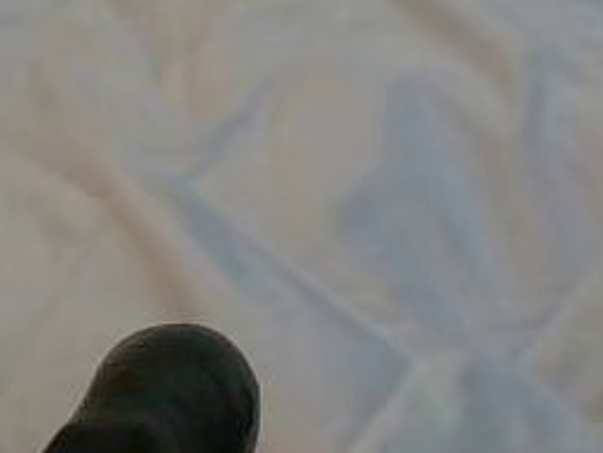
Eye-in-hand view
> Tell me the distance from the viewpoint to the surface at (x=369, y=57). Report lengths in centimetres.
approx. 31.5cm
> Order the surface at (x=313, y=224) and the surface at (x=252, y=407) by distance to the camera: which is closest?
the surface at (x=252, y=407)
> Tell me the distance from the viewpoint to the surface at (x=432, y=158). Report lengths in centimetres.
approx. 29.5cm
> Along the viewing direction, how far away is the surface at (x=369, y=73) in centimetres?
approx. 31.2cm
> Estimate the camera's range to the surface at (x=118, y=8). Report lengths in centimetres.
approx. 35.1cm
